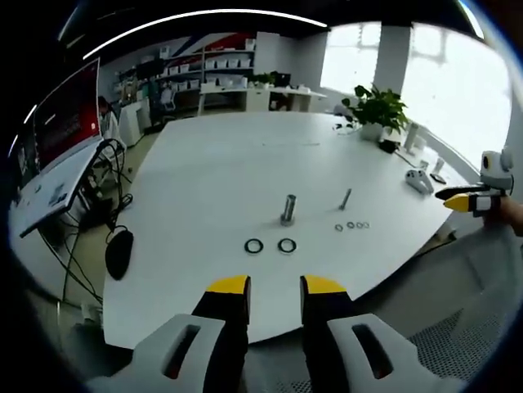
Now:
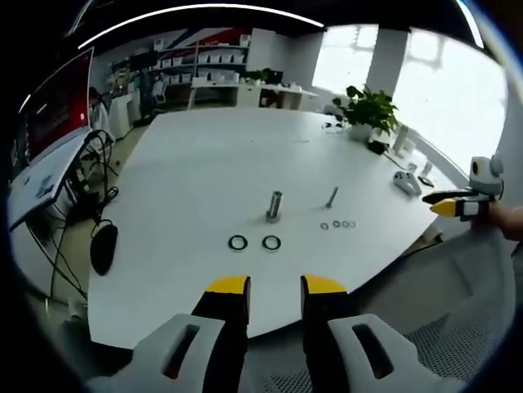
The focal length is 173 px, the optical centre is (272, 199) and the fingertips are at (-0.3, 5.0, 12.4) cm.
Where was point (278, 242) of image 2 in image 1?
[293, 245]
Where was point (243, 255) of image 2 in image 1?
[259, 258]
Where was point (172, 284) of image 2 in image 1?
[188, 287]
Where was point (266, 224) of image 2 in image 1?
[281, 227]
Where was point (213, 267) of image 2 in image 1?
[229, 270]
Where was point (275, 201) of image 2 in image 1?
[290, 204]
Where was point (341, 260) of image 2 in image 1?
[355, 262]
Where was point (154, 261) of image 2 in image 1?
[169, 265]
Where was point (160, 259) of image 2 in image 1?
[176, 264]
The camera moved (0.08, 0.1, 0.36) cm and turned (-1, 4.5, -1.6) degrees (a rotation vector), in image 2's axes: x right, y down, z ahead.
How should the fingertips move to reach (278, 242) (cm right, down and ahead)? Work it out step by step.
Match in image 1: (293, 245)
Lens distortion: small
Without the rotation = (293, 245) rotated by (1, -4.5, 1.6) degrees = (278, 242)
Disparity in x = 278 − 278 = 0 px, too small to triangulate
Depth by eye ≈ 32.0 cm
Right of the camera = (x − centre x) × depth ÷ focal length = (278 − 272) × 32.0 ÷ 173 = 1.1 cm
Down from the camera = (y − centre y) × depth ÷ focal length = (242 − 199) × 32.0 ÷ 173 = 8.0 cm
Offset = (right, down, depth) − fingertips = (1.1, 8.0, 32.0) − (-0.3, 5.0, 12.4) = (1.4, 3.0, 19.6) cm
Would the fingertips close on that exact spot? no
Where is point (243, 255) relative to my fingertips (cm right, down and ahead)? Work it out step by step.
Match in image 1: (259, 258)
Lens distortion: small
Without the rotation = (259, 258) rotated by (1, -4.5, 1.6) degrees = (244, 255)
Disparity in x = 244 − 243 = 1 px, too small to triangulate
Depth by eye ≈ 28.8 cm
Right of the camera ≈ -5.0 cm
Down from the camera ≈ 9.7 cm
Offset = (right, down, depth) − fingertips = (-5.0, 9.7, 28.8) − (-0.3, 5.0, 12.4) = (-4.7, 4.7, 16.4) cm
Would the fingertips close on that exact spot? no
